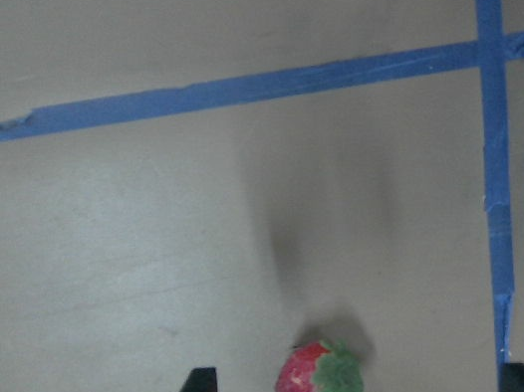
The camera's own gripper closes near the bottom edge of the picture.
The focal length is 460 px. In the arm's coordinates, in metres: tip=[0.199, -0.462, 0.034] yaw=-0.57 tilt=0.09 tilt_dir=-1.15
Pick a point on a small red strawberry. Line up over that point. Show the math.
Small red strawberry: at (320, 384)
Spot straight below the gripper: (342, 330)
Error right in the image ≈ -0.011 m
Error up in the image ≈ -0.011 m
Image right, in the arm's axes = (cos(yaw), sin(yaw)) = (cos(-0.57), sin(-0.57)) = (0.842, -0.540)
Image up, in the arm's axes = (-sin(yaw), cos(yaw)) = (0.540, 0.842)
Move = error right * image right + error up * image up = -0.011 * (0.842, -0.540) + (-0.011) * (0.540, 0.842) = (-0.015, -0.003) m
Goal = tip + move = (0.199, -0.462) + (-0.015, -0.003) = (0.184, -0.465) m
Distance to move = sqrt((-0.015)^2 + (-0.003)^2) = 0.015 m
Already lined up (within 0.02 m)? 0.015 < 0.02, so yes
